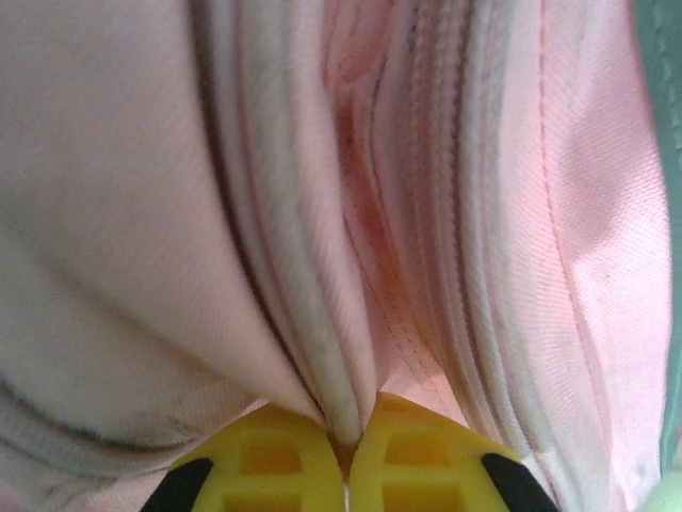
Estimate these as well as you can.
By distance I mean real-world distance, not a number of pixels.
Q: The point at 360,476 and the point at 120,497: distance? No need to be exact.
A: It's about 6 centimeters.
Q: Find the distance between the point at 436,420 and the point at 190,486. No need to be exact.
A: About 4 centimeters, straight-line.
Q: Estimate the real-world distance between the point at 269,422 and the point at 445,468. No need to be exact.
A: Somewhere around 3 centimeters.
